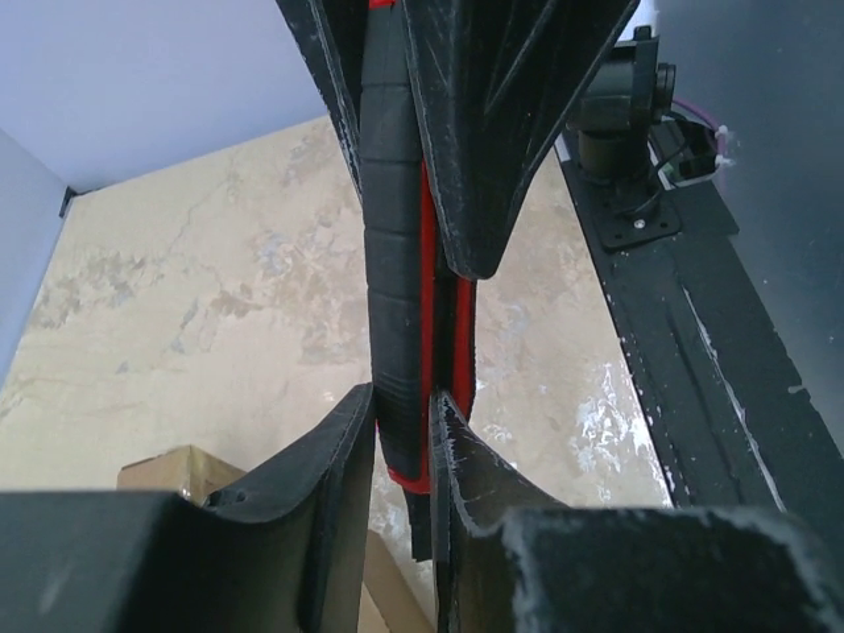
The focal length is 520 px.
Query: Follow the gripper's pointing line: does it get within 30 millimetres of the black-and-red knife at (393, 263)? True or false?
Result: False
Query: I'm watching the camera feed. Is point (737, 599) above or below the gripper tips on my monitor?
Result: Below
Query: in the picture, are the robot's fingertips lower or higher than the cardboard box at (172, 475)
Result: Higher
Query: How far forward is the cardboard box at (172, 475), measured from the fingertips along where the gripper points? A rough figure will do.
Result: 82 millimetres
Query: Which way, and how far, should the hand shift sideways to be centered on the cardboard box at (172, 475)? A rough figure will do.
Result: Left by 177 millimetres
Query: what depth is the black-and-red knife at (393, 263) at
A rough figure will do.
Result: 123 millimetres
